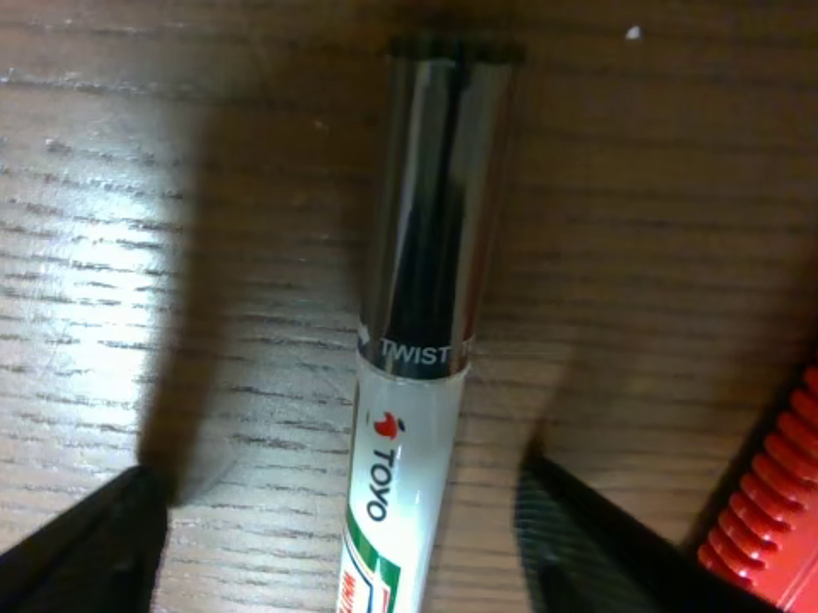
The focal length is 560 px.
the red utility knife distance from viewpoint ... 0.08 metres
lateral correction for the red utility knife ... Right
